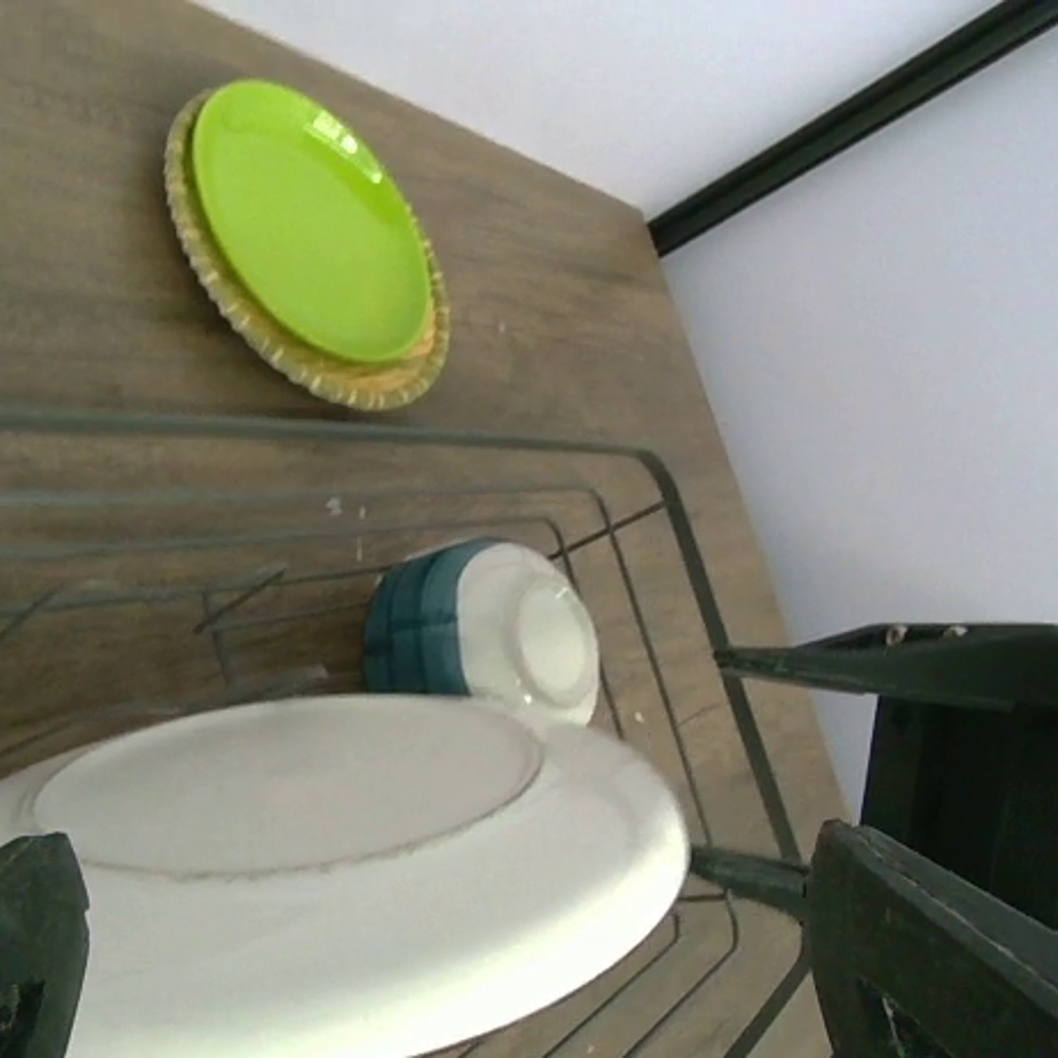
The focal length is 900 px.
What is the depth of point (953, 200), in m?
0.739
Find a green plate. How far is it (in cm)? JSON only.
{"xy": [317, 230], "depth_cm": 46.4}
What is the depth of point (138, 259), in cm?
39.4
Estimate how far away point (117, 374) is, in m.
0.368
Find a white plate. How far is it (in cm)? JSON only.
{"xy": [271, 898], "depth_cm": 17.3}
